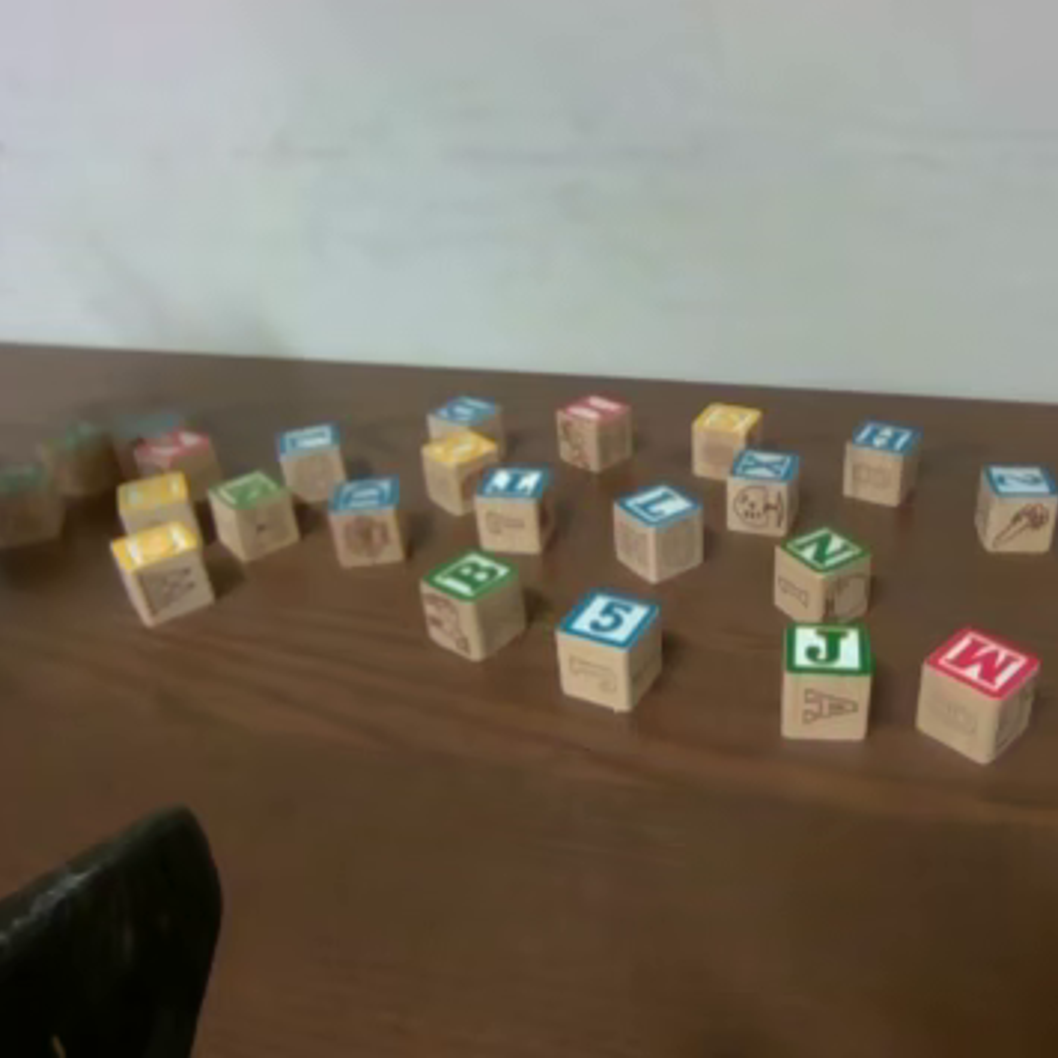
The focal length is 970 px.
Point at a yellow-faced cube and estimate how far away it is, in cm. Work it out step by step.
Pixel: (159, 552)
Endpoints: (149, 527), (181, 614)
Size in pixels = √((181 - 149)² + (614 - 527)²) = 93 px
Real size ≈ 4.1 cm
Distance = focal length · real size / size in pixels = 970 · 4.1 / 93 = 42.8 cm
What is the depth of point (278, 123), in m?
0.614
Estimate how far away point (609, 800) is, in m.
0.327
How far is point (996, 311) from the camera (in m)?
0.570
